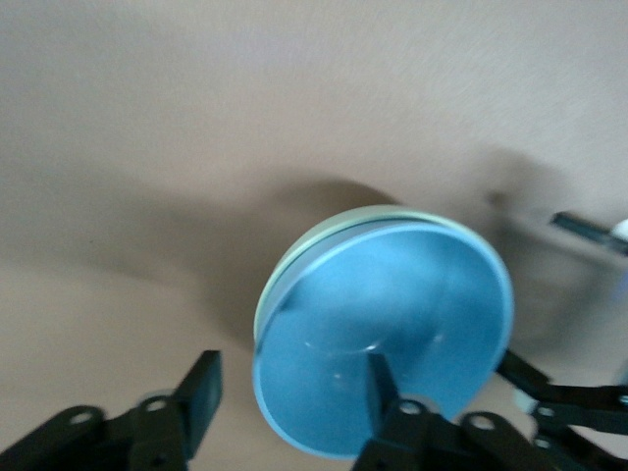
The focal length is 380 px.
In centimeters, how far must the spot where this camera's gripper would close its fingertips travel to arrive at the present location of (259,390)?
1.6

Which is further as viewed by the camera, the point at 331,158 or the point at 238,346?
the point at 238,346

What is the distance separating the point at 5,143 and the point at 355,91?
0.601 ft

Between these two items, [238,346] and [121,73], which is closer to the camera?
[121,73]

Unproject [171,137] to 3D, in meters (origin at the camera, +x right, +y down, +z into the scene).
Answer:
(-0.077, -0.054, 0.200)

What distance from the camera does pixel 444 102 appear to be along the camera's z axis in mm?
203

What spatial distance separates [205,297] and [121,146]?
0.10m

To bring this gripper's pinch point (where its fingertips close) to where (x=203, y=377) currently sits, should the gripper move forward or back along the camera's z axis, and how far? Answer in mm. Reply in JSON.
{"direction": "back", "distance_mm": 30}

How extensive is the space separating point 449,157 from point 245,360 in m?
0.19

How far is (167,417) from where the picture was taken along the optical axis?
0.11m

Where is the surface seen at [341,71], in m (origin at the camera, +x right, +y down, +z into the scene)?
(0.013, -0.086, 0.192)

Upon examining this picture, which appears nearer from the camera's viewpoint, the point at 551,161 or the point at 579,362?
the point at 551,161

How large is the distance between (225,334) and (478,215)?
180 millimetres

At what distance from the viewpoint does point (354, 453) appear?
19.9 cm

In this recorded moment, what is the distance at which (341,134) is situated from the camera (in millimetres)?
206

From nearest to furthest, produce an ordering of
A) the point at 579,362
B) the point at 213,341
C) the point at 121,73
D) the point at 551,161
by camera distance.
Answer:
the point at 121,73
the point at 551,161
the point at 213,341
the point at 579,362

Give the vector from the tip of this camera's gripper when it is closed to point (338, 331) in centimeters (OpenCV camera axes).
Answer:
(2.3, -0.5, 7.5)

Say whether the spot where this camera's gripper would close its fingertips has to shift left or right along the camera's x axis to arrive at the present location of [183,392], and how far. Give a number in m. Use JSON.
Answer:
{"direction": "left", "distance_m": 0.033}

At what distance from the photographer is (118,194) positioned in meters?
0.21

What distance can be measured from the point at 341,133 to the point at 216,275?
11.4cm

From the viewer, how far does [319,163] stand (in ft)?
0.69

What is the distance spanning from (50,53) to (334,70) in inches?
5.36

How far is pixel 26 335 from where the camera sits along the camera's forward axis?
0.801ft

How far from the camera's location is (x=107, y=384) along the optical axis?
0.27 metres

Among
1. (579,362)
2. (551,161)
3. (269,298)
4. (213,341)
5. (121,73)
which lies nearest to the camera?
(269,298)

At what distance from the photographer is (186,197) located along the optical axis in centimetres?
21.4

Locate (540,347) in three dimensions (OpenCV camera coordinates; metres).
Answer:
(0.166, 0.081, 0.281)
